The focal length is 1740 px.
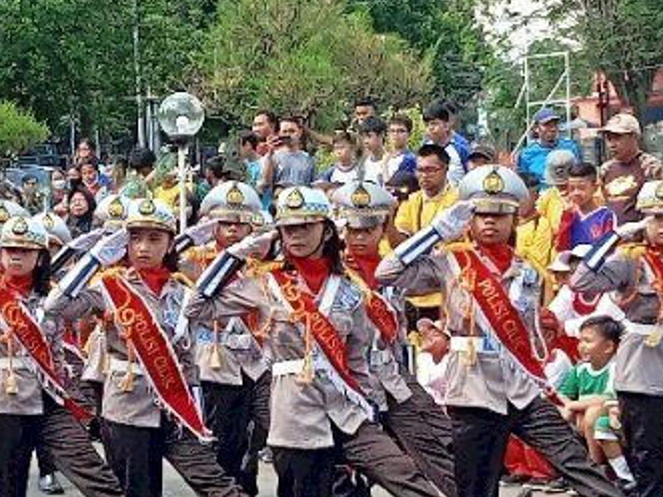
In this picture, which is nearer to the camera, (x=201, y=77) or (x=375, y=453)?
(x=375, y=453)

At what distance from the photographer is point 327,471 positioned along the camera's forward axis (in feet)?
23.5

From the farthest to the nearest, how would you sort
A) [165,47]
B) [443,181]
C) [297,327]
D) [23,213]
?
[165,47] > [443,181] > [23,213] > [297,327]

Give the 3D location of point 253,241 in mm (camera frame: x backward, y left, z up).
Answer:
(-7342, 330, 30)

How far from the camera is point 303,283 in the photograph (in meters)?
7.32

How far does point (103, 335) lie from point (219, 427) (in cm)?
149

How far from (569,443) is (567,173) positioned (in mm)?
4444

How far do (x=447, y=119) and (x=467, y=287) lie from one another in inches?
202

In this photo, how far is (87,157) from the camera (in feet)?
53.5

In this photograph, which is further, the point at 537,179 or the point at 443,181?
the point at 537,179

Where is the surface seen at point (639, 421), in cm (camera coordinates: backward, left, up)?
(-851, -149, -84)

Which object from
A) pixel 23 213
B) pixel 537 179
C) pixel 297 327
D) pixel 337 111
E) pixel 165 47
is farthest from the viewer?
pixel 165 47

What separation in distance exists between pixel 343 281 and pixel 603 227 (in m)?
4.41

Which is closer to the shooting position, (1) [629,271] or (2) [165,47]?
(1) [629,271]

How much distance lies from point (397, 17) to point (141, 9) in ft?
57.0

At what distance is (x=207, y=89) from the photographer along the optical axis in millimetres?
31265

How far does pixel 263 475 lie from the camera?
12019mm

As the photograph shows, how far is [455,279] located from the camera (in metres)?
8.01

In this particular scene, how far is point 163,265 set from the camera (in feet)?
26.1

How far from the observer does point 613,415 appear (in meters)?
10.7

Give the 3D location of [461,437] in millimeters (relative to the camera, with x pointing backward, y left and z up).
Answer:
(-7975, -595, -866)

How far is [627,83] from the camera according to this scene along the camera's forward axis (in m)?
50.7

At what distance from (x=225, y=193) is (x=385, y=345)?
1.20m
